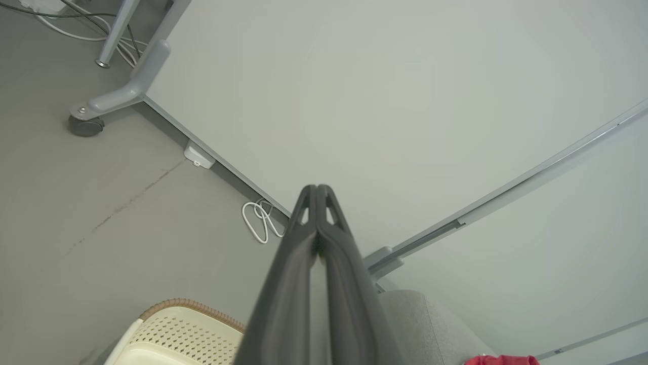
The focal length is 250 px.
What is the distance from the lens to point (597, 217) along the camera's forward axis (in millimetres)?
804

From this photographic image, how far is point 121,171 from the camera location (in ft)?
1.947

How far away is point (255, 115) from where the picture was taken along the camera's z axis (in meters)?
0.709

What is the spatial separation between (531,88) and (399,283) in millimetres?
826

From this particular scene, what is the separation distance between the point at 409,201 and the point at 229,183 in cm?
61.7

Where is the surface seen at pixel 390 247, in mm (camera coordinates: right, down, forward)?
(252, 275, 936)

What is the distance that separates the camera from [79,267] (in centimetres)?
42.5

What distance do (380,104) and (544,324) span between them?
4.465ft

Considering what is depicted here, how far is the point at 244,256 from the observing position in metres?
0.721

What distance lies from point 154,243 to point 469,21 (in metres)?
0.889

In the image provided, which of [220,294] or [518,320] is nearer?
[220,294]

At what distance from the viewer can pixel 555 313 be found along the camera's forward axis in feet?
3.537

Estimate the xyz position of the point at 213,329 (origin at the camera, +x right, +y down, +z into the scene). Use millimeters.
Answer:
(-193, 269, 421)

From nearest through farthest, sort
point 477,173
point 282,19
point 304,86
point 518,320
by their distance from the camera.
point 282,19
point 304,86
point 477,173
point 518,320

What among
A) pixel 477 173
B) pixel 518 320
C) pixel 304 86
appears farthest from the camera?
pixel 518 320

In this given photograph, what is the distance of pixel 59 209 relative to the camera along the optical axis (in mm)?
452

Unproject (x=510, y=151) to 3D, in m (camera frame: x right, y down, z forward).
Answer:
(0.549, -0.069, 0.717)

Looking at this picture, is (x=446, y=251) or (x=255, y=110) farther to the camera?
(x=446, y=251)

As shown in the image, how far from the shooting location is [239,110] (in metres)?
0.705

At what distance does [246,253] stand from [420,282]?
2.416ft

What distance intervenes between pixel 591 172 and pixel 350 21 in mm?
853

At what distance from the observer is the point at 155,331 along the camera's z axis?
0.403m

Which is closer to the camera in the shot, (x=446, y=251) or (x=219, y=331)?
(x=219, y=331)
